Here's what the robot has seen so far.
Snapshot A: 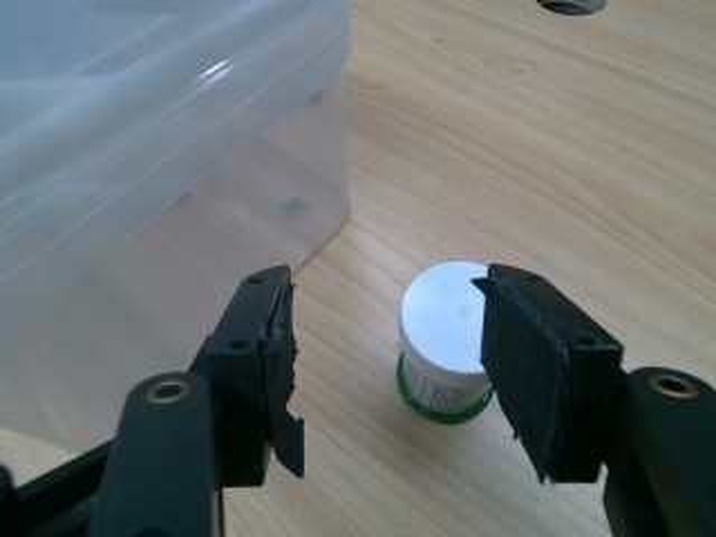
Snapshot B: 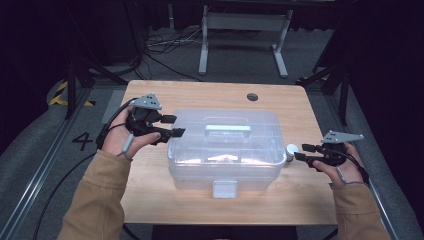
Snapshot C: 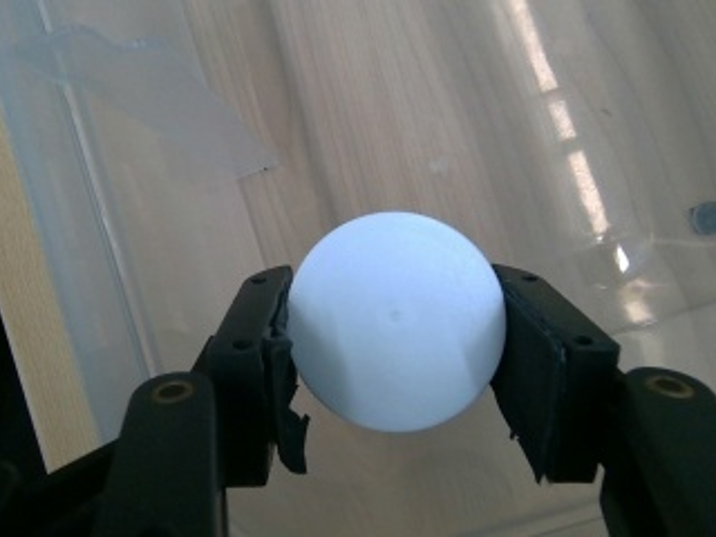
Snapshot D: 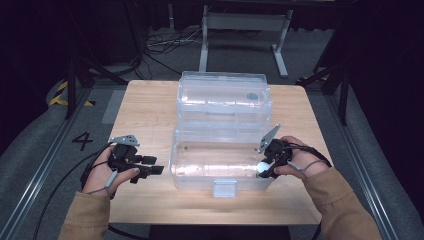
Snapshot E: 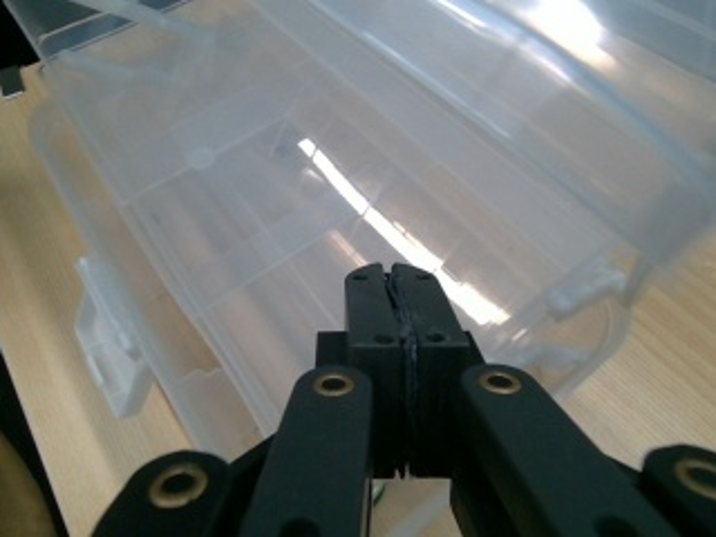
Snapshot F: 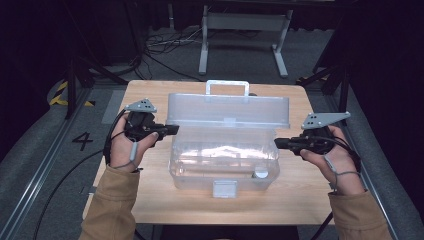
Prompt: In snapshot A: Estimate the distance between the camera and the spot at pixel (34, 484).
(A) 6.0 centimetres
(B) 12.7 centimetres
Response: (A)

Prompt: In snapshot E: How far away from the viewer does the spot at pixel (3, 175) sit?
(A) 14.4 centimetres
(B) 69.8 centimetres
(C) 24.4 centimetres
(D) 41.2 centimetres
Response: (D)

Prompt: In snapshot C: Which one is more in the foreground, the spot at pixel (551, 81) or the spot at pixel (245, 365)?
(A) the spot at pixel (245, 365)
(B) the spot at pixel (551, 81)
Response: (A)

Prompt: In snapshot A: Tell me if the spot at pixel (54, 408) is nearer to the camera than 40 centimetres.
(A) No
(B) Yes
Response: (B)

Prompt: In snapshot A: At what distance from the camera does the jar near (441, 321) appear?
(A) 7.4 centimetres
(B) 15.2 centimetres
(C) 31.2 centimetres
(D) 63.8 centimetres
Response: (B)

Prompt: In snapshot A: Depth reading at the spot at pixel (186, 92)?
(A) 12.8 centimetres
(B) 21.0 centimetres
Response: (A)

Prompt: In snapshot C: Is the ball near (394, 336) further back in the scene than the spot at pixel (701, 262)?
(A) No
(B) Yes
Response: (A)

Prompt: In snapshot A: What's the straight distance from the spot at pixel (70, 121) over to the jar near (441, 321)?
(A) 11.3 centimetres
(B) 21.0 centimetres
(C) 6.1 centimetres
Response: (A)

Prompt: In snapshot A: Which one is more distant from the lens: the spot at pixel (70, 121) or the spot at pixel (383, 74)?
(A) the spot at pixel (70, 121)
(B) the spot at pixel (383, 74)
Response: (B)

